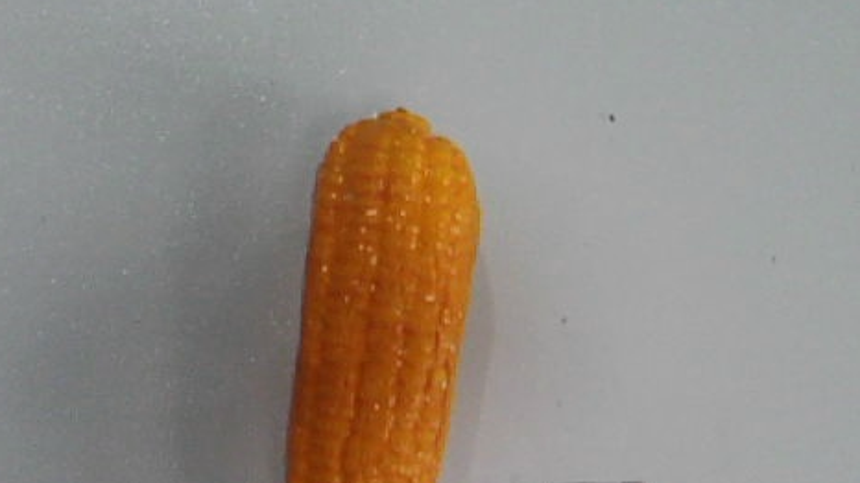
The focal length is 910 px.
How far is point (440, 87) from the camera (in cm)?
28.2
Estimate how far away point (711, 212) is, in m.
0.281
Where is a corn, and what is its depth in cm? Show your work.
Location: (397, 214)
Endpoints: (297, 367), (455, 387)
Size in pixels = sqrt((455 - 297)^2 + (387 - 367)^2) = 159 px
Physical size: about 4.1 cm
Distance from the camera = focal length * physical size / size in pixels = 910 * 4.1 / 159 = 23.5 cm
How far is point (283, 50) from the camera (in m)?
0.281
